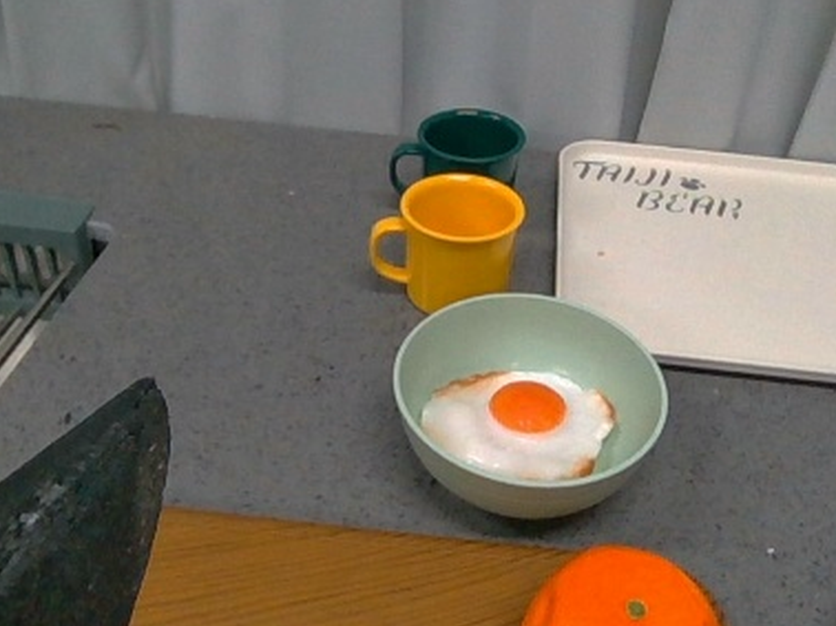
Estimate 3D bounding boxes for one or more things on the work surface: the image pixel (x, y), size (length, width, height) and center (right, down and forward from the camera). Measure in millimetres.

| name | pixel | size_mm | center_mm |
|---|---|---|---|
| light green bowl | [492, 330] | [133, 130, 55] | [56, 57, 453] |

